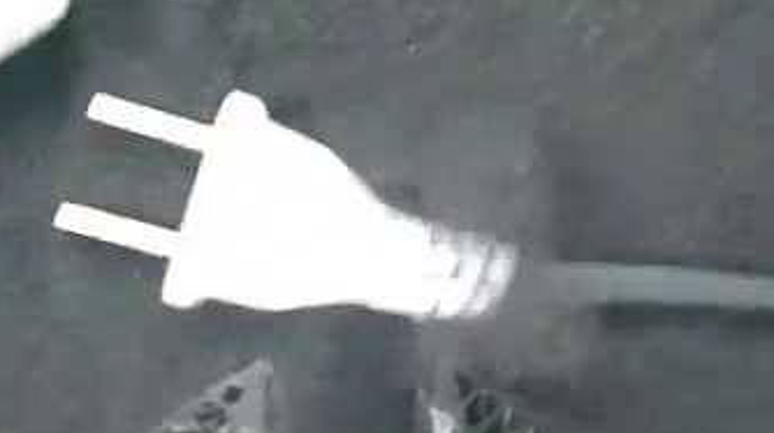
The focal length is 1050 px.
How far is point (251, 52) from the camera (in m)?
0.13
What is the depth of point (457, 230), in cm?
13.4
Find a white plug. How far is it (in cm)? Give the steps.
Position in the image: (283, 230)
Edges: (236, 304), (326, 149)
Span in pixels = sqrt((326 - 236)**2 + (304 - 149)**2) = 179 px
Physical span ~ 2.2 cm
Depth = focal length * physical span / span in pixels = 1050 * 2.2 / 179 = 12.9 cm
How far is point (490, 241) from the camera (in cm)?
13.5
